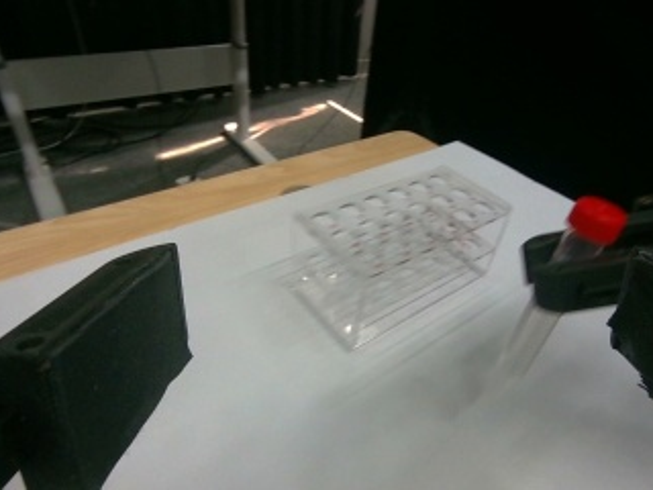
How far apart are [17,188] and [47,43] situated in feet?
1.71

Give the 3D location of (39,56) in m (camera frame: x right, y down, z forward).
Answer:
(-1.008, -0.667, 1.629)

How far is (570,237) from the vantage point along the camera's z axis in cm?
18.4

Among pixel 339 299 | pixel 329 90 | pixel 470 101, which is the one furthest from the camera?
pixel 329 90

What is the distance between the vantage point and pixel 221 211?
1.547 feet

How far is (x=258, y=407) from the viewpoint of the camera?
10.83 inches

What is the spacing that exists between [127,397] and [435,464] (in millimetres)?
226

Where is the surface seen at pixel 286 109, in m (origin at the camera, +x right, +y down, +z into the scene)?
(-0.193, -0.672, 2.215)

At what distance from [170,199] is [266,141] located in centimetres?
149.3

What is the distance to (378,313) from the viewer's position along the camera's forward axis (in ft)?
1.12

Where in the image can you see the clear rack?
(405,250)

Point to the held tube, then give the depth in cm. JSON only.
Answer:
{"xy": [578, 254], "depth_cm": 18.4}

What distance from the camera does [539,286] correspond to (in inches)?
7.35

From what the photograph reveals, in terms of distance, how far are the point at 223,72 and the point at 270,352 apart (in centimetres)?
164.2

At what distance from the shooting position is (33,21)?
5.081 ft

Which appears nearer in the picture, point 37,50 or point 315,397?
point 315,397

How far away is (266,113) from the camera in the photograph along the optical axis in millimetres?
2150

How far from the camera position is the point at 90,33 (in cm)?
170.8

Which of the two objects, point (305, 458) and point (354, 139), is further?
point (354, 139)
